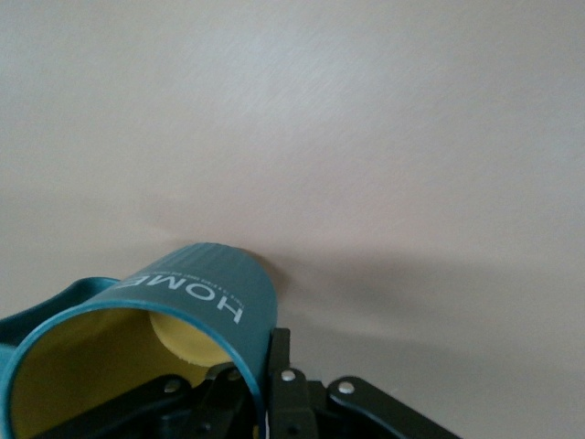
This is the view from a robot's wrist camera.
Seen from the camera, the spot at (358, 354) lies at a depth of 22.0cm.
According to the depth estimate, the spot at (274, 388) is 11.1cm from the camera.
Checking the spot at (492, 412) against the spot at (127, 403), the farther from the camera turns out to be the spot at (492, 412).
